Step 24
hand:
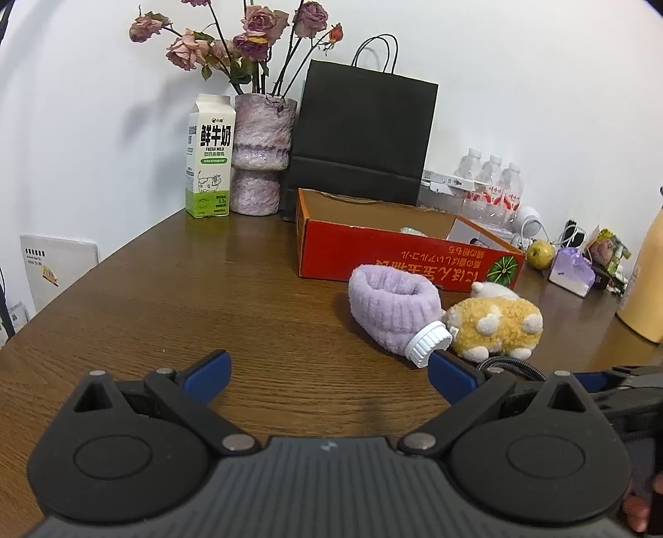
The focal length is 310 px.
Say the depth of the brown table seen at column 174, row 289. Around 11.6 in.
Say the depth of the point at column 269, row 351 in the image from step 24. Around 9.4 in.
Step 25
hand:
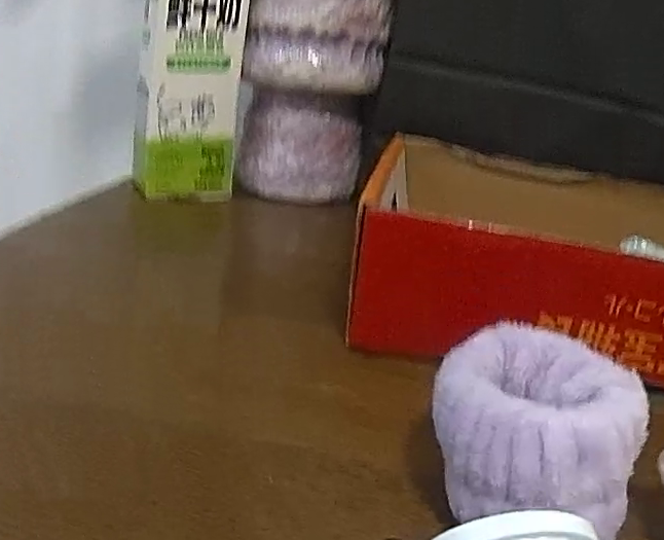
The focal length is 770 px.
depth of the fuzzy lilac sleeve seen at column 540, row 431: Around 8.2 in.
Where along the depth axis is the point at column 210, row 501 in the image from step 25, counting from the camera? Around 9.8 in.
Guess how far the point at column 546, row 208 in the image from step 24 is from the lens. Around 28.0 in.
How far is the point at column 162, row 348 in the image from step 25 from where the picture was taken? Around 14.0 in.
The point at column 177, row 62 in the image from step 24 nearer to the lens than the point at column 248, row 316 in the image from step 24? No.
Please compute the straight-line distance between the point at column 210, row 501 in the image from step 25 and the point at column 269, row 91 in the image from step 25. Around 17.0 in.
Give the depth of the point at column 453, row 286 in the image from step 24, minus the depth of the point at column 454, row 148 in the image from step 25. -6.2 in.
